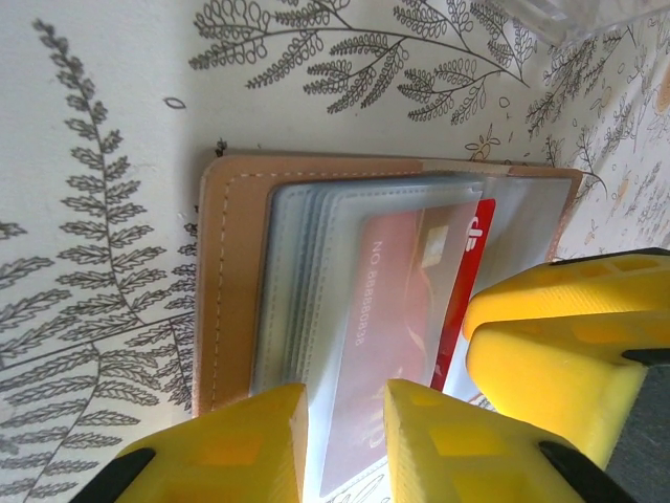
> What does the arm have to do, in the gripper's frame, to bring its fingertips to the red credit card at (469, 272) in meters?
0.039 m right, 0.011 m up, 0.042 m forward.
